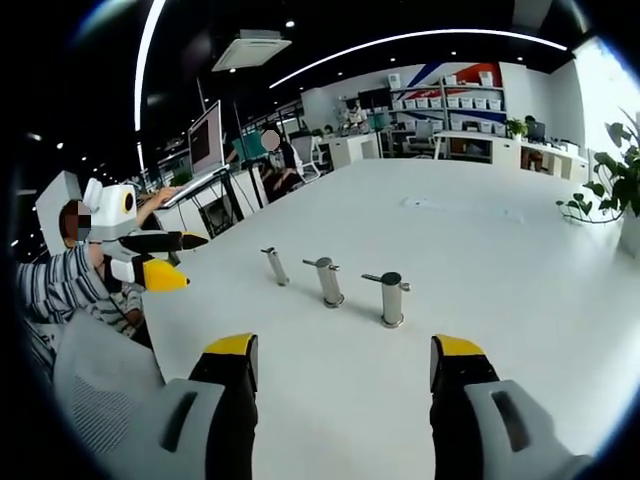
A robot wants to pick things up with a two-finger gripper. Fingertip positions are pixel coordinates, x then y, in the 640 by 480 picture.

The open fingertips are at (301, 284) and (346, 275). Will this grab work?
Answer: Yes

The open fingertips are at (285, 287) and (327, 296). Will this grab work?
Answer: No

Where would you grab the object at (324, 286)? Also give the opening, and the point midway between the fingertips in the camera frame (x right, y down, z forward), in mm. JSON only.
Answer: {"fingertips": [[317, 298], [344, 270]], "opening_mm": 53, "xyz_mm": [-2, 45, 245]}

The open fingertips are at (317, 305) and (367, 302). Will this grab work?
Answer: No

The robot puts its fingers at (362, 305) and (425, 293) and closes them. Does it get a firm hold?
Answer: Yes

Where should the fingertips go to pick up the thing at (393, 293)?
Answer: [[373, 319], [410, 285]]

